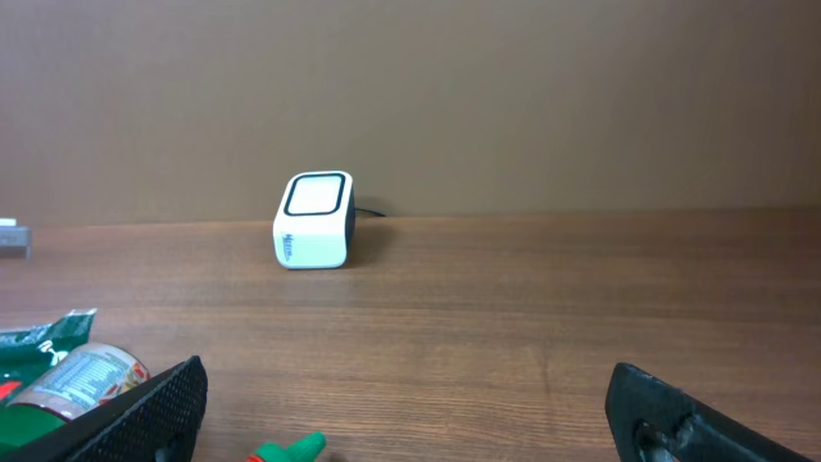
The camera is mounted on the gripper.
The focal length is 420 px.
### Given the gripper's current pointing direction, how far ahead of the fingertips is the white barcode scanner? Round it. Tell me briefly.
Roughly 15 inches.

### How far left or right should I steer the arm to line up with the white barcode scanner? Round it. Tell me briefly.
That's 4 inches to the left.

